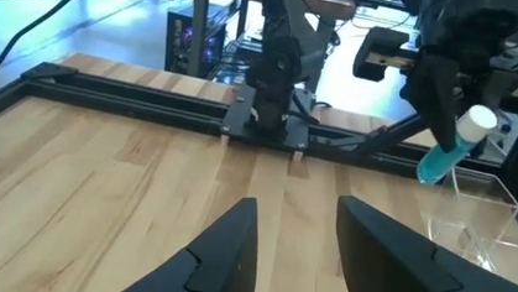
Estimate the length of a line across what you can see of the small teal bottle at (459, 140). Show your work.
Real size ≈ 8.4 cm
Edge pixels: (419, 181), (490, 110)
Size in pixels = √((490 - 419)² + (181 - 110)²) = 100 px
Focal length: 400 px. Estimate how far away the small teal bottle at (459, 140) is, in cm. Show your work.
Distance from the camera = focal length × real size / size in pixels = 400 × 8.4 / 100 = 33.6 cm
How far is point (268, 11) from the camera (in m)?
0.52
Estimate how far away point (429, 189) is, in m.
0.56
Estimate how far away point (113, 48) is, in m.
3.04
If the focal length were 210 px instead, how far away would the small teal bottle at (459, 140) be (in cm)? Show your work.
Distance from the camera = focal length × real size / size in pixels = 210 × 8.4 / 100 = 17.6 cm
